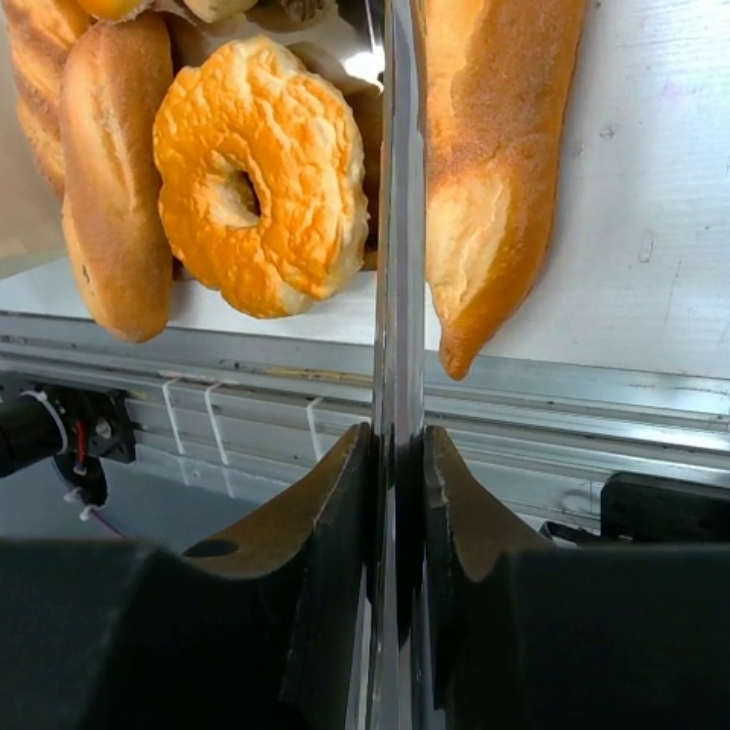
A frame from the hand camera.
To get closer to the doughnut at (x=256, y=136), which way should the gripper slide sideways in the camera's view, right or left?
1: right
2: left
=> 2
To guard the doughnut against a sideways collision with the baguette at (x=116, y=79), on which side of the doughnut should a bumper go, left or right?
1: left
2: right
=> 1
